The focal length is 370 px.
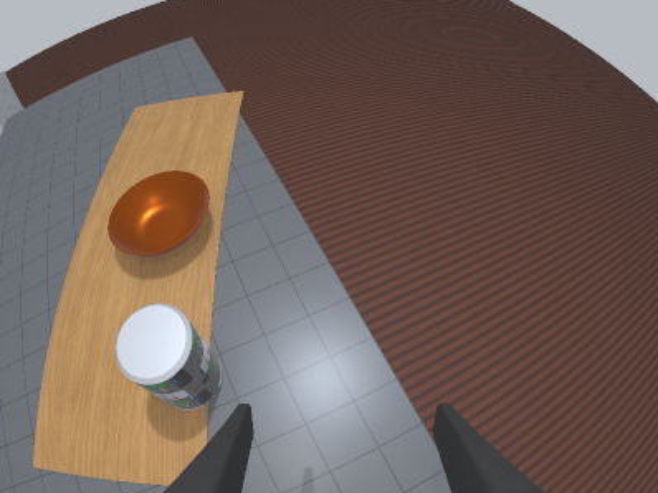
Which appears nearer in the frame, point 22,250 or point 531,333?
point 22,250

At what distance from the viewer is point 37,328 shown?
393mm

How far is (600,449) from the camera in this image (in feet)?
2.954

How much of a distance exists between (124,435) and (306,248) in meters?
0.313

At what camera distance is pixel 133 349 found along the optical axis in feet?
0.889

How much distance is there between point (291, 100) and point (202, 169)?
1.549 meters

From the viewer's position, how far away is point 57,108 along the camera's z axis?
28.91 inches

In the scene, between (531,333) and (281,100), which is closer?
(531,333)

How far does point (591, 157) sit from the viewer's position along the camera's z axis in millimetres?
1828

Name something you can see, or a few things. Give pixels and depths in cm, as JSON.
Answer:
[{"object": "can", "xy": [167, 358], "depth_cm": 26.8}, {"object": "bowl", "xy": [159, 214], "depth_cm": 49.7}]

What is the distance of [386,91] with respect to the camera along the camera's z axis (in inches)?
79.72

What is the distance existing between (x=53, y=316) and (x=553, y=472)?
4.408 ft

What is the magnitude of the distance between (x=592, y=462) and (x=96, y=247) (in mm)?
1483

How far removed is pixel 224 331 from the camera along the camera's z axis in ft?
1.315

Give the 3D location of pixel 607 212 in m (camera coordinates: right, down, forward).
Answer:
(1.443, -0.232, 1.561)

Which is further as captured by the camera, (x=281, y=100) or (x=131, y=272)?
(x=281, y=100)

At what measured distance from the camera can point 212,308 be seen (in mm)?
416

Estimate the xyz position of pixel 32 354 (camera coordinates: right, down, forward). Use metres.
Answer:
(-0.399, 0.128, 0.370)
